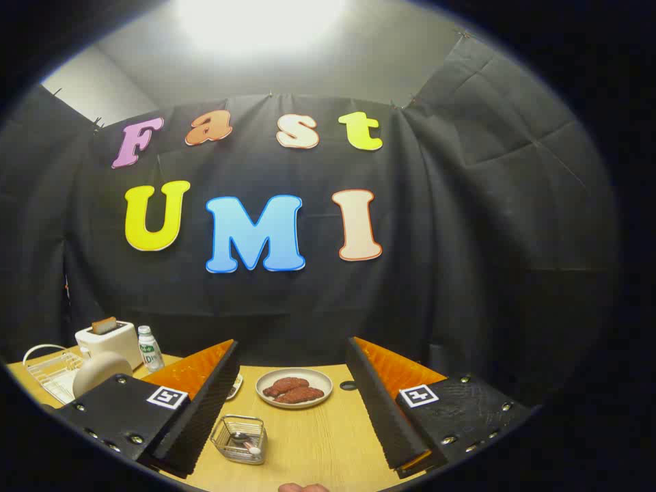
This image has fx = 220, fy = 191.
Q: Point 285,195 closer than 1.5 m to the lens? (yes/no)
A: Yes
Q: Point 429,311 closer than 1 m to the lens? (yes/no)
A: Yes
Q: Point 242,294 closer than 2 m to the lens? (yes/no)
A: Yes
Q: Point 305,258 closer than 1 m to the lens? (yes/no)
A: Yes
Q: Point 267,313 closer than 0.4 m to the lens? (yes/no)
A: No
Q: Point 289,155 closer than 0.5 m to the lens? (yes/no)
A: No
